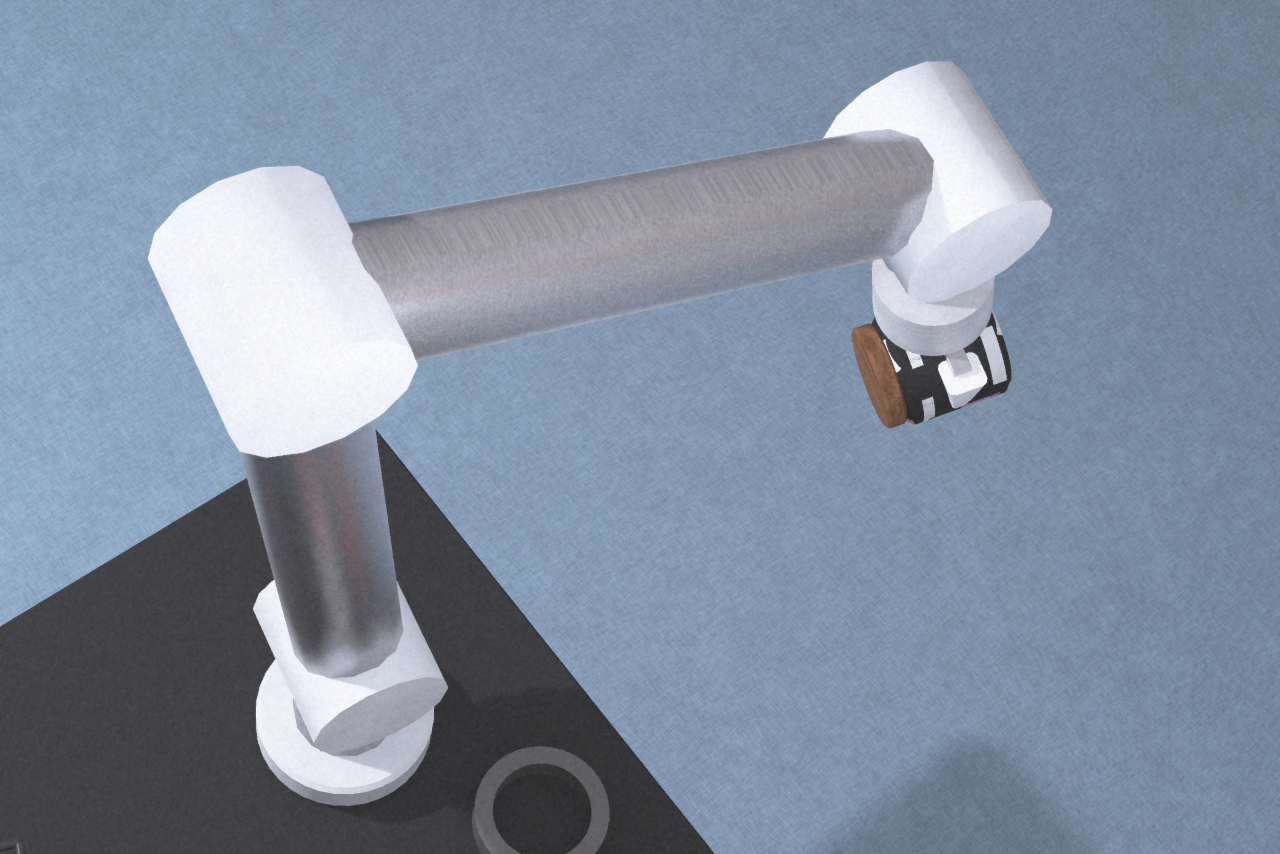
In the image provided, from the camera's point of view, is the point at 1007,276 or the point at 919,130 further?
the point at 1007,276

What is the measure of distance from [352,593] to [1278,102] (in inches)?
76.82

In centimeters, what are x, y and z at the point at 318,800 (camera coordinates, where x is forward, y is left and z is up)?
(176.0, 24.5, -28.5)

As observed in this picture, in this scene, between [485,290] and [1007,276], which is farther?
[1007,276]

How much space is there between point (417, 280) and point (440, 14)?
69.95 inches

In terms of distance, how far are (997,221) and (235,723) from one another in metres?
0.742

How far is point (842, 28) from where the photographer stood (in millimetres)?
3000

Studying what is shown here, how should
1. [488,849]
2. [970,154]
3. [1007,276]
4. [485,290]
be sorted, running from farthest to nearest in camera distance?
[1007,276]
[488,849]
[970,154]
[485,290]

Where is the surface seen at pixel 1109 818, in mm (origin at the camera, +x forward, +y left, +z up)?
(2534, -515, -429)

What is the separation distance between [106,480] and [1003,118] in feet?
4.011

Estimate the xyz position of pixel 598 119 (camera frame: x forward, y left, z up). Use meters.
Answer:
(2.878, 0.052, 0.383)

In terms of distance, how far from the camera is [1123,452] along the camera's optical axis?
9.046 ft

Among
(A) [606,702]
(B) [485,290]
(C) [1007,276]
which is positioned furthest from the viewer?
(C) [1007,276]

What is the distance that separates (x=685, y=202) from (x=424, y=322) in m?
0.184

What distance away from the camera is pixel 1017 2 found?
306.2cm

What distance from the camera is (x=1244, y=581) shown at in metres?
2.698

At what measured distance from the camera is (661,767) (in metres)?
2.489

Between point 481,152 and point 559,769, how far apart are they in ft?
3.972

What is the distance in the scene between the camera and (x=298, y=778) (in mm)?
1741

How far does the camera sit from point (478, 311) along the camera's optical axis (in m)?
1.230

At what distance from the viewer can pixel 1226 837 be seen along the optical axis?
2543mm

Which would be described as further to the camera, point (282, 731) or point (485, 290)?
point (282, 731)

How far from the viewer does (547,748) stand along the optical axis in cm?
178.9
